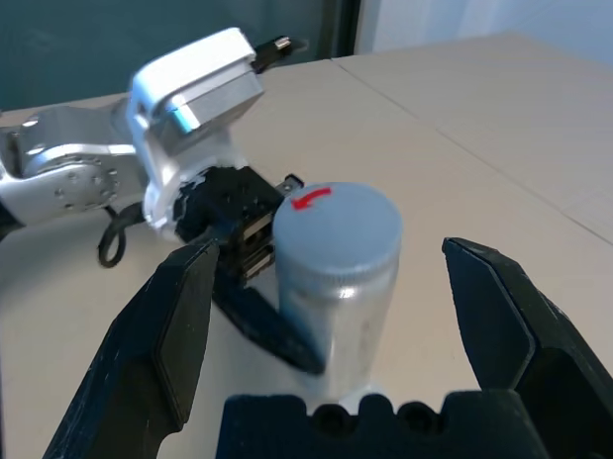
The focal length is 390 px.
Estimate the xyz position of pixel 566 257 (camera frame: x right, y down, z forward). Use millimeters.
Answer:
(297, 32, 447)

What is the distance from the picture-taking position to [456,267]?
11.9 centimetres

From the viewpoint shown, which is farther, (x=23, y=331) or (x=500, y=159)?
(x=500, y=159)

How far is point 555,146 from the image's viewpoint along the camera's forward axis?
629 millimetres

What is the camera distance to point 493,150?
23.99 inches

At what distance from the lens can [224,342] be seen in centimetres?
34.4

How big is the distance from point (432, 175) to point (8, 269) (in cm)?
51.9

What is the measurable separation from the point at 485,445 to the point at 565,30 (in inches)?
44.27

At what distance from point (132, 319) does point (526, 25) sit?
3.859ft

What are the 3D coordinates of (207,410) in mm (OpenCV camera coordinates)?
(-77, 140, 300)

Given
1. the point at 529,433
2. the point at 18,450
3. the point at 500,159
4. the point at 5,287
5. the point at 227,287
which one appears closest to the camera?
the point at 529,433

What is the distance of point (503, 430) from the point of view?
58 millimetres

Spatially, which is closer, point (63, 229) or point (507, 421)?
point (507, 421)

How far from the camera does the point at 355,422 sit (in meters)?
0.062

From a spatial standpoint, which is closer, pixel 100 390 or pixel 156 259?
pixel 100 390

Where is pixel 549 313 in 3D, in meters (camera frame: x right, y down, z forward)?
(0.052, 0.018, 0.084)

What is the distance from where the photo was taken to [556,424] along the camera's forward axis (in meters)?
0.078

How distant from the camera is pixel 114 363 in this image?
0.255 ft

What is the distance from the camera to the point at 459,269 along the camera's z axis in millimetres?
117

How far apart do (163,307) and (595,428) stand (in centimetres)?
8.9

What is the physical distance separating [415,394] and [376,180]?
29.5cm

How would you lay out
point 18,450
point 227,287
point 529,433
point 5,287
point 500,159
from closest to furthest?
1. point 529,433
2. point 227,287
3. point 18,450
4. point 5,287
5. point 500,159
